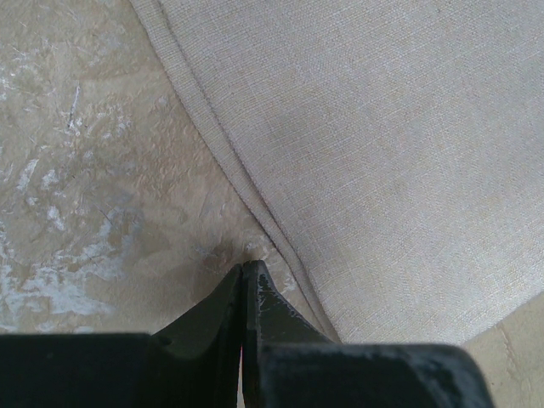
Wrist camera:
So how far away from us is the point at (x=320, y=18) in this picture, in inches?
5.4 inches
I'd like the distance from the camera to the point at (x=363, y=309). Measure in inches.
6.8 inches
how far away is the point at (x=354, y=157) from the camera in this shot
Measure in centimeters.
15.2 centimeters
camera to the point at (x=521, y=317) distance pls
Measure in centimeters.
19.8 centimeters
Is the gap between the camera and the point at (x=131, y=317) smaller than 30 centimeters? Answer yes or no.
yes
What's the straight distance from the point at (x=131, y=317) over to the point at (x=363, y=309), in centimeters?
10.3 centimeters
